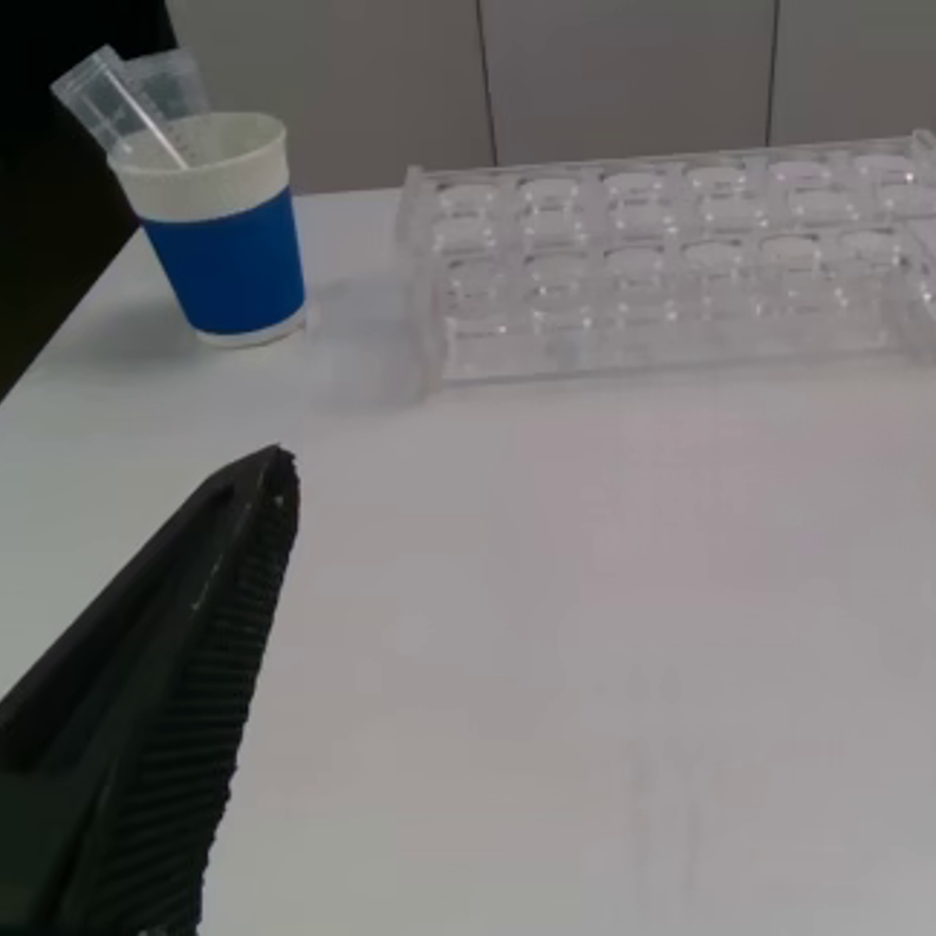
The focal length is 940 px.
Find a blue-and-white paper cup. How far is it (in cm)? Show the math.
Location: (212, 206)
Edge pixels: (193, 115), (222, 345)
Size in pixels = √((222 − 193)² + (345 − 115)²) = 232 px
True size ≈ 10.7 cm
Distance from the camera = focal length × true size ÷ size in pixels = 940 × 10.7 ÷ 232 = 43.4 cm
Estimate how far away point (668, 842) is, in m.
0.245
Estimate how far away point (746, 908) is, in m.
0.230
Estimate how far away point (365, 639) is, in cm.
30.7
